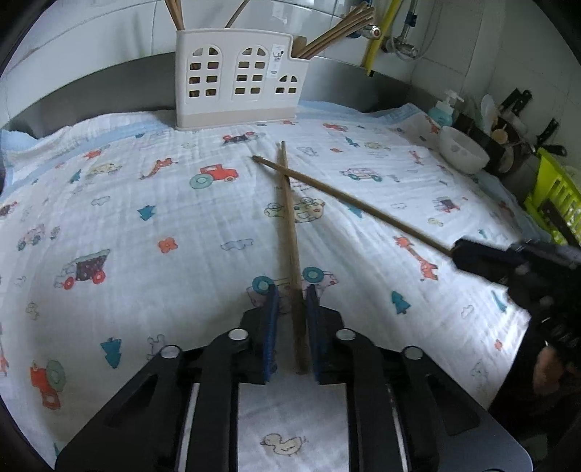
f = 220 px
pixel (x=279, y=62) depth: 0.24 meters
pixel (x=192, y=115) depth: 0.25 meters
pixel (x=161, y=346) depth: 0.09 meters
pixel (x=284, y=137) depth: 0.27 meters
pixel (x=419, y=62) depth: 0.42 meters
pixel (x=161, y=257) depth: 0.13 meters
